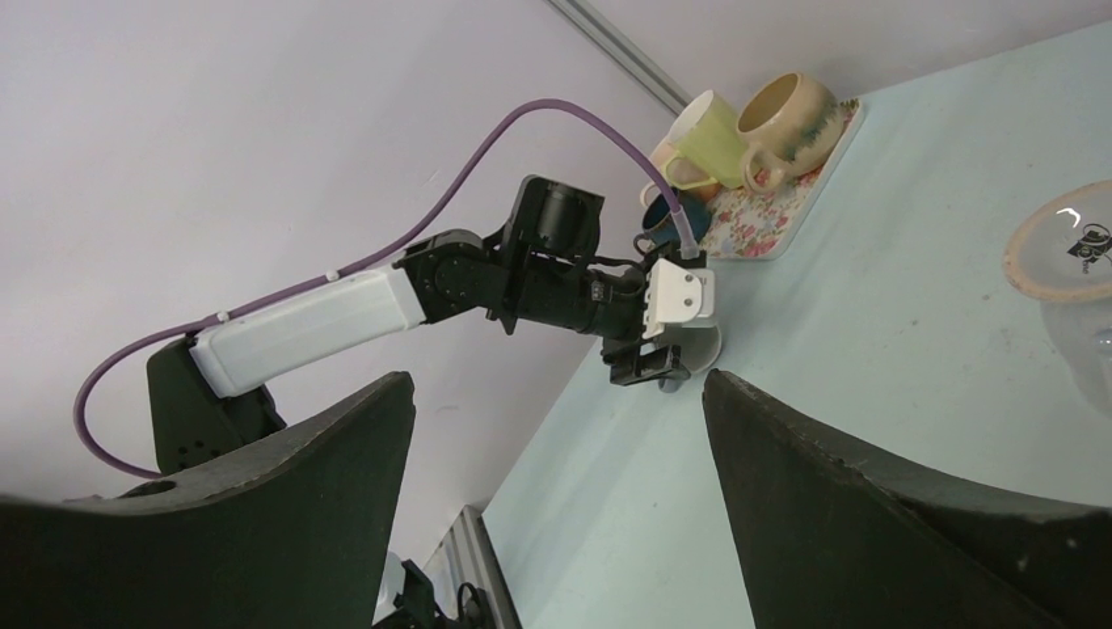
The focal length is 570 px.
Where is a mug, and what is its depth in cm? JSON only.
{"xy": [790, 121], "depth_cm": 57.2}
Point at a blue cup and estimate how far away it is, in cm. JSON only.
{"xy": [655, 219], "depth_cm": 78.2}
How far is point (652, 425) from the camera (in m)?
0.613
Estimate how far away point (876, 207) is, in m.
0.513
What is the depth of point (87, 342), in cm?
72.9
